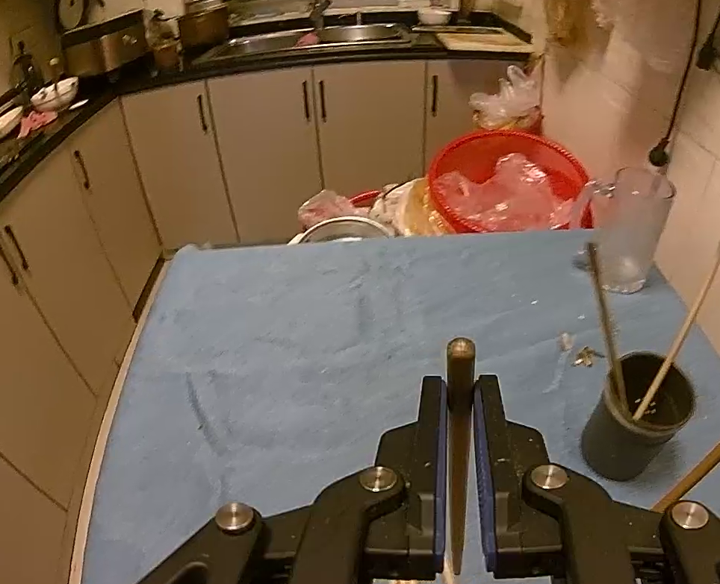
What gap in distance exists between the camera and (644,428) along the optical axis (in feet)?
0.934

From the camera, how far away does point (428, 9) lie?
155.9cm

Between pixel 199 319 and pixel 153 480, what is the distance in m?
0.216

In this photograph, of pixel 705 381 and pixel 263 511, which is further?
pixel 705 381

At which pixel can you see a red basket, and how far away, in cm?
(506, 193), 78.4 cm

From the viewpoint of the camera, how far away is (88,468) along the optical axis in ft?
3.707

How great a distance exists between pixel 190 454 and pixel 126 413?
0.325 ft

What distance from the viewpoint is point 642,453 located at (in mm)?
310

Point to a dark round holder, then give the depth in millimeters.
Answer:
[633,431], 290 millimeters

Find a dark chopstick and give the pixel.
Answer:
(458, 476)

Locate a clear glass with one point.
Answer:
(636, 230)

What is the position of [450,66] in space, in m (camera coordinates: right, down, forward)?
(0.266, -0.722, 1.311)

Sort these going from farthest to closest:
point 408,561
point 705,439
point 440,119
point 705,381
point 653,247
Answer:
point 440,119 → point 653,247 → point 705,381 → point 705,439 → point 408,561

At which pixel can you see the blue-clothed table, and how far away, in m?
(304, 350), 0.499 m

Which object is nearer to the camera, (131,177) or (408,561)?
(408,561)

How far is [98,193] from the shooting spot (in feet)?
4.289

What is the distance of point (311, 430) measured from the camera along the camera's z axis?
1.388 feet

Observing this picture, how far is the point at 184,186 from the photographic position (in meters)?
1.626

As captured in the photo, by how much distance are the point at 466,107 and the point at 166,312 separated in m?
1.225

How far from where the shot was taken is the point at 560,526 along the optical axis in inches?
2.51

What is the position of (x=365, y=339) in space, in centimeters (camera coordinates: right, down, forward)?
(0.6, 5.3, 50.5)

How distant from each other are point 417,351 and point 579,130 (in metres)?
0.841
